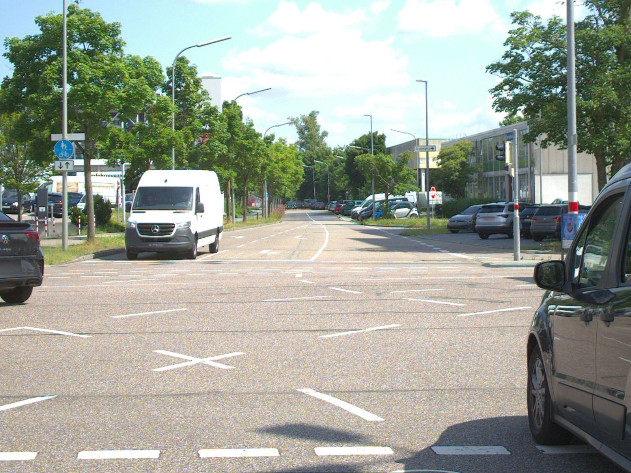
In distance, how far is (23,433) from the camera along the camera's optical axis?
881 cm

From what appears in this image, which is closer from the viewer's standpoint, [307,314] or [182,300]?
[307,314]

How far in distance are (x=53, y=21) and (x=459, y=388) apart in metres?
35.4

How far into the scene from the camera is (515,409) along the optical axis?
9882mm

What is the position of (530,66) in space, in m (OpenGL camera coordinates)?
(7.23, 5.70, -45.43)

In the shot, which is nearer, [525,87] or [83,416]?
[83,416]

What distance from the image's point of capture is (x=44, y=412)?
9697 millimetres

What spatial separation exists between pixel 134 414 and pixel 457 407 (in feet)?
7.70

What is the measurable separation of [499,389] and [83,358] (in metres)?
4.27

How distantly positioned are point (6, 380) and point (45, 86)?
1342 inches

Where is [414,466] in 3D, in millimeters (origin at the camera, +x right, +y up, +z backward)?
(572, -1320, -7805)

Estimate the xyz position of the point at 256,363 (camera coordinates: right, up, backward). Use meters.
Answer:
(-0.54, -1.15, -12.39)

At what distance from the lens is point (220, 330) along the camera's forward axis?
49.9 ft

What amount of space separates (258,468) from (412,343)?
640 centimetres

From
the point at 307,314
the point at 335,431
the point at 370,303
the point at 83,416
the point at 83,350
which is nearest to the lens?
the point at 335,431

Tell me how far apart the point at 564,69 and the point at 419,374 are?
112 feet

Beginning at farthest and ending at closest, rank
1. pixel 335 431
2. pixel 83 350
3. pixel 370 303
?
pixel 370 303
pixel 83 350
pixel 335 431

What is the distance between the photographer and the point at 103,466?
7.81 m

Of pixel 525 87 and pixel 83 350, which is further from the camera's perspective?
pixel 525 87

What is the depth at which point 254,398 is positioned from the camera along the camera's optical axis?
10276 millimetres

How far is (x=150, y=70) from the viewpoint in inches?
1753

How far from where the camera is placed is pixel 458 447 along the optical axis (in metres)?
8.43

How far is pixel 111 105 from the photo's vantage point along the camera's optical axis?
4224cm
